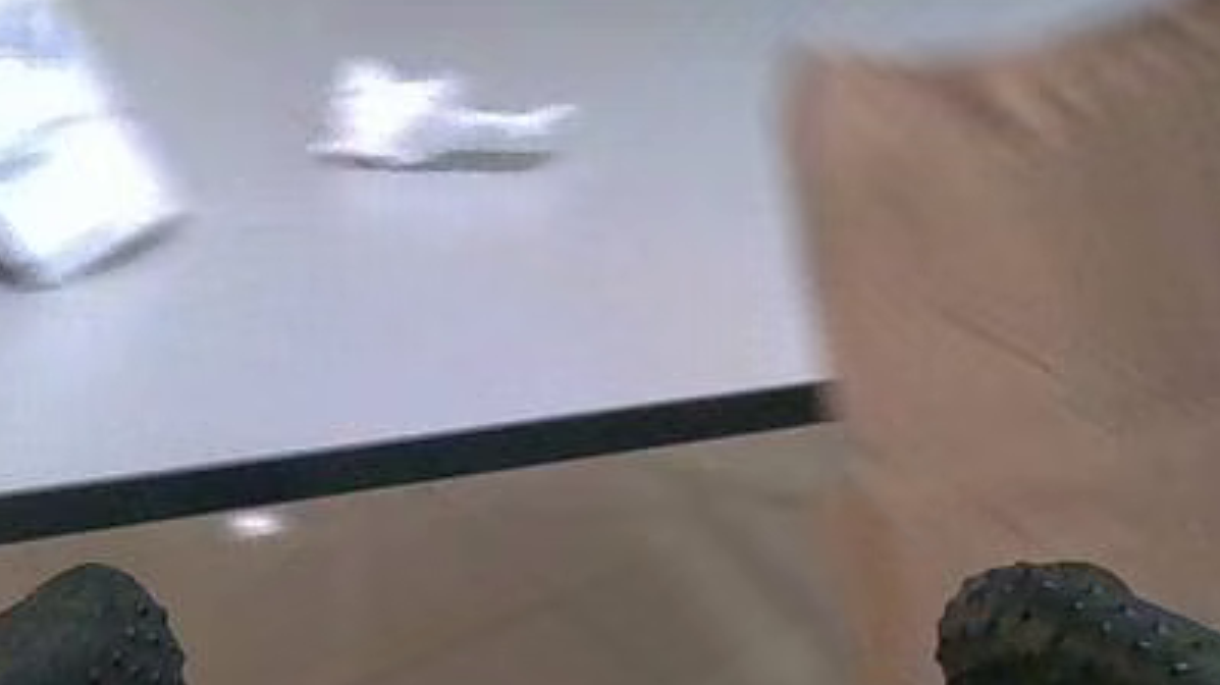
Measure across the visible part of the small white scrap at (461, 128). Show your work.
Real size ≈ 10.1 cm
Edge pixels: (329, 106), (555, 144)
Size in pixels = √((555 − 329)² + (144 − 106)²) = 229 px
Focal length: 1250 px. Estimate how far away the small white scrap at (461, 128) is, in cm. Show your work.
Distance from the camera = focal length × real size ÷ size in pixels = 1250 × 10.1 ÷ 229 = 55.1 cm
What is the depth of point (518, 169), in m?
0.496
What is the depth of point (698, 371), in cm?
35.8
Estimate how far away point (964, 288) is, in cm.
27.8
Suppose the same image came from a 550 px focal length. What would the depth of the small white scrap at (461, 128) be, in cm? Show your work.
Distance from the camera = focal length × real size ÷ size in pixels = 550 × 10.1 ÷ 229 = 24.3 cm
